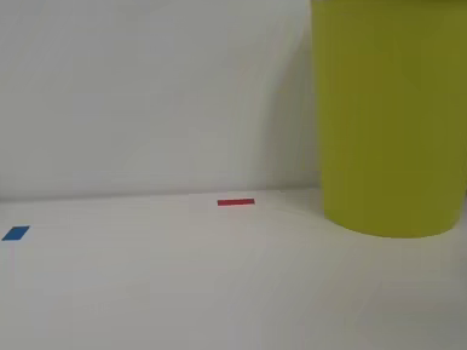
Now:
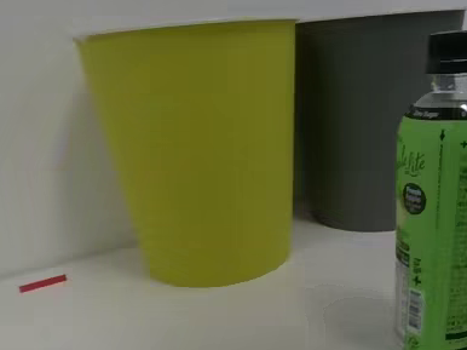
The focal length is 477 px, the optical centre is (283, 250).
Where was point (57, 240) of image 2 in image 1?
[253, 169]
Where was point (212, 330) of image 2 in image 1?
[372, 270]
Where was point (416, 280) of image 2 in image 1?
out of view
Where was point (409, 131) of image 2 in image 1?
out of view
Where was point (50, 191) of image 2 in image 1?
[257, 127]
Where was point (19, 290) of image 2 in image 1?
[218, 203]
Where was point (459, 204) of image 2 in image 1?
out of view
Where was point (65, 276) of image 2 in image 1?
[254, 200]
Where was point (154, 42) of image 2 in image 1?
[382, 6]
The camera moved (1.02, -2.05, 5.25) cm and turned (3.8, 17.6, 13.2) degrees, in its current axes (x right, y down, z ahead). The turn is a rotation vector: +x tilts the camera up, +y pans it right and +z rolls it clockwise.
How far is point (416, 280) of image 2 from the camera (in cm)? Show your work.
In image 1: out of view, so can't triangulate
Depth ≈ 30.1 cm
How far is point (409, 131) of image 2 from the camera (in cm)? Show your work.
In image 1: out of view, so can't triangulate
Depth ≈ 27.4 cm
